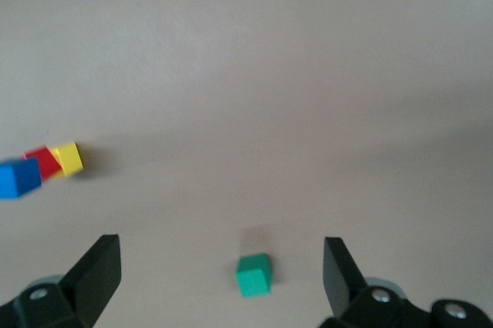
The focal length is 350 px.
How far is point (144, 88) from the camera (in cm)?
58.8
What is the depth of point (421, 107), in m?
0.532
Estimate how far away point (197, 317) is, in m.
0.664
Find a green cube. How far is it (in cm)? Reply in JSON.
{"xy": [255, 275], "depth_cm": 56.2}
